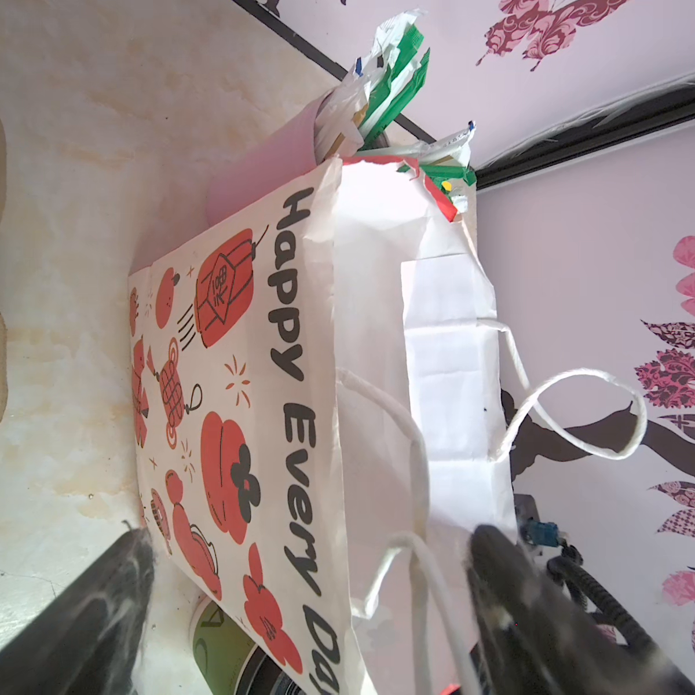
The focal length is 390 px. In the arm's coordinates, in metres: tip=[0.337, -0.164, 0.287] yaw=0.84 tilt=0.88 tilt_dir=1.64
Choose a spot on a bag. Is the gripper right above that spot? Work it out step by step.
Bag: at (322, 435)
Where the gripper would land: (72, 438)
Gap right in the picture ≈ 0.027 m
Gap up in the picture ≈ 0.023 m
Picture right, in the arm's axes = (cos(yaw), sin(yaw)) = (cos(0.84), sin(0.84)) = (0.667, 0.745)
Picture up, in the arm's axes = (-sin(yaw), cos(yaw)) = (-0.745, 0.667)
Move = gap right × picture right + gap up × picture up = 0.027 × (0.667, 0.745) + 0.023 × (-0.745, 0.667) = (0.001, 0.035) m
New position = tip + move = (0.337, -0.164) + (0.001, 0.035) = (0.338, -0.129) m
Length of the move = √(0.001² + 0.035²) = 0.035 m
Lined up (within 0.02 m)? 0.035 ≥ 0.02, so no
